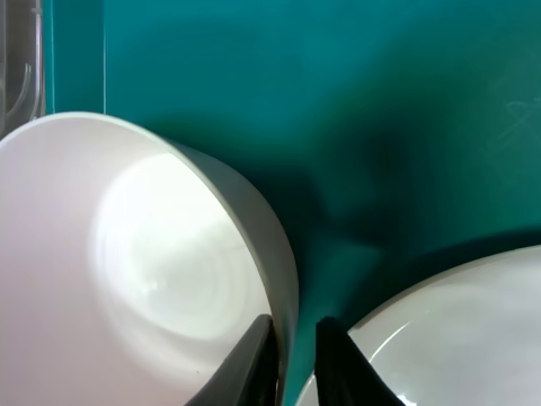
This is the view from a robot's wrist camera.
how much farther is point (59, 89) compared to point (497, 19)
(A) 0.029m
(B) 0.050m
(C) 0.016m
B
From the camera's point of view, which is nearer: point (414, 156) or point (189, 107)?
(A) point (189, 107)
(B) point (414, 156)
B
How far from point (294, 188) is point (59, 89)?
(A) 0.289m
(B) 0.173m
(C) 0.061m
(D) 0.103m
D
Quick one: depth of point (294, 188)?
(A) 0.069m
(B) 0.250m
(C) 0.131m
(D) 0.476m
C
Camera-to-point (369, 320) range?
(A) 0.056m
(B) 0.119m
B
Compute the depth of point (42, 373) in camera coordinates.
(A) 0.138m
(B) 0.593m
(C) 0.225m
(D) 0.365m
A
